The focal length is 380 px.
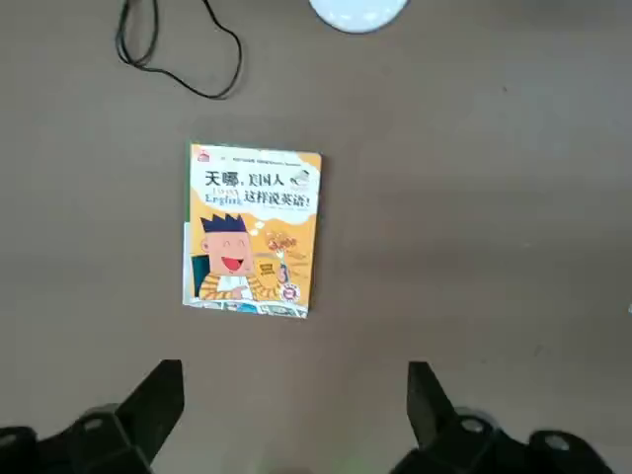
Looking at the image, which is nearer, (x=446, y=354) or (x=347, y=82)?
(x=347, y=82)

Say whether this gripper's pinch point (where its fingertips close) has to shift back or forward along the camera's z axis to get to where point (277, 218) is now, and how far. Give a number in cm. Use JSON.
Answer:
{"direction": "forward", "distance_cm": 37.6}

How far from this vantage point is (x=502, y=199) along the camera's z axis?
0.548 metres

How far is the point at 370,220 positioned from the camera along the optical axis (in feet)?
1.827

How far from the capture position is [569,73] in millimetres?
507

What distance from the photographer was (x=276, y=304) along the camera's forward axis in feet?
1.847

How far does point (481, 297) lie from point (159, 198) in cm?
50.2

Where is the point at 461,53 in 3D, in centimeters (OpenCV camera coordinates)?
(19.0, -25.0, 50.3)

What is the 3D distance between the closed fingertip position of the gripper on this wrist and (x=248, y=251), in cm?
40.0

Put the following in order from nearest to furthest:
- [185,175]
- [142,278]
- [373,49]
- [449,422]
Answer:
[449,422] → [373,49] → [185,175] → [142,278]

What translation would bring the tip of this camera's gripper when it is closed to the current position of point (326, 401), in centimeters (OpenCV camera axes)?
(2.2, 21.1, 47.3)

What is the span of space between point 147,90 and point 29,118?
174mm

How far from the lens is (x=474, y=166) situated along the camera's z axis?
21.16 inches

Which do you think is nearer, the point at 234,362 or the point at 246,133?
the point at 246,133

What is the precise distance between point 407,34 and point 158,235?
446mm

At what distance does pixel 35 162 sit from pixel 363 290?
0.512 meters

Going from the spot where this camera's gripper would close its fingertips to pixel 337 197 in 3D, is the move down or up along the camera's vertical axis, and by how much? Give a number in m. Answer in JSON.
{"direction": "up", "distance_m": 0.114}

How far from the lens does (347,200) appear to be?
1.807 feet

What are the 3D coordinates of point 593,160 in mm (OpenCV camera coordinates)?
(389, -116, 534)

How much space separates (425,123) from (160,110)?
36.5 centimetres

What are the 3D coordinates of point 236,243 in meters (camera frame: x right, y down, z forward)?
(-0.115, 0.001, 0.542)

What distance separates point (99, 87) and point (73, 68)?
4.0cm

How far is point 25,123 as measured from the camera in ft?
1.745

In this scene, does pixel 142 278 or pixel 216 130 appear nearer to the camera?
pixel 216 130

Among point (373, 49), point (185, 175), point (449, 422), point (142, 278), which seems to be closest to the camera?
point (449, 422)

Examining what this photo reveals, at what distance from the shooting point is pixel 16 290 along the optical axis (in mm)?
589

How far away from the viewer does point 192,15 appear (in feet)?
1.636
